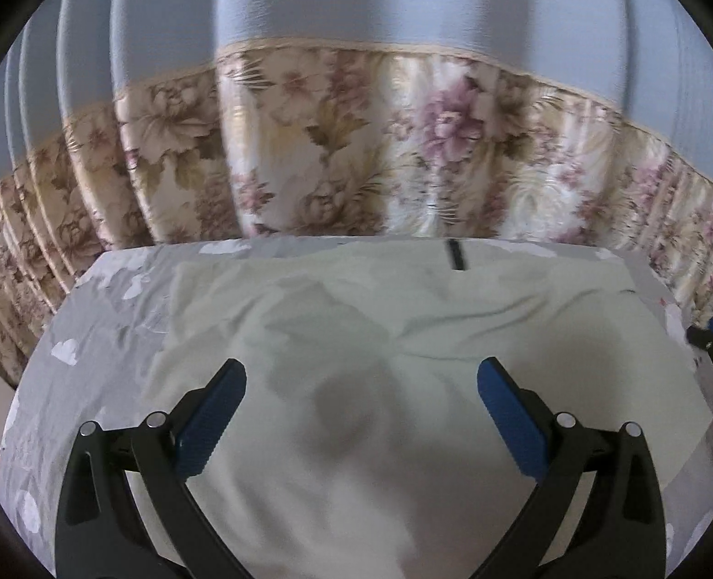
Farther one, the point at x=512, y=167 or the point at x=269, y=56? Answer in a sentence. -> The point at x=512, y=167 is the farther one.
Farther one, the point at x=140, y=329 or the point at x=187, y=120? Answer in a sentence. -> The point at x=187, y=120 is the farther one.
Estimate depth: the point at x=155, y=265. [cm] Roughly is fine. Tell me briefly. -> Somewhere near 32 cm.
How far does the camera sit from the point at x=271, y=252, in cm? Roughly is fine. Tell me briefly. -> 33 cm or so.
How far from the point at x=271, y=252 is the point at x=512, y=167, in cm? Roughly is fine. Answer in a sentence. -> My estimate is 42 cm.
